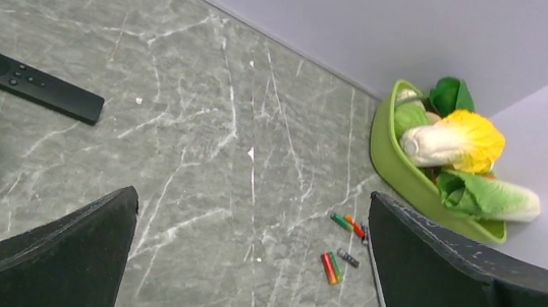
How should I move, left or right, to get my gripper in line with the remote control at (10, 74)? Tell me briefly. The remote control at (10, 74) lies to the gripper's left.
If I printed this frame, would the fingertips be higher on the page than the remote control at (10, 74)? No.
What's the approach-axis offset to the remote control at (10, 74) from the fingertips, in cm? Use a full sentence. Only counting the approach direction, the remote control at (10, 74) is forward of the fingertip plane by 25 centimetres.
